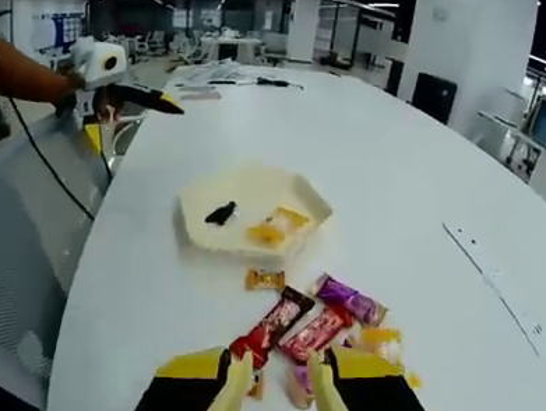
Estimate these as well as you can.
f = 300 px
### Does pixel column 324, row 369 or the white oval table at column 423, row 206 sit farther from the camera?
white oval table at column 423, row 206

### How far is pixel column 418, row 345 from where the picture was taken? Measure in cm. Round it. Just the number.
27

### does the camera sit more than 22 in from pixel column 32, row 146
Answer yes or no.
no

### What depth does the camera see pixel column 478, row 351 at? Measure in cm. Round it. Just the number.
26

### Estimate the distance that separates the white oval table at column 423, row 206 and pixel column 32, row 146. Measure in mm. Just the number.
673

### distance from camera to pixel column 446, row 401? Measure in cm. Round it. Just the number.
21

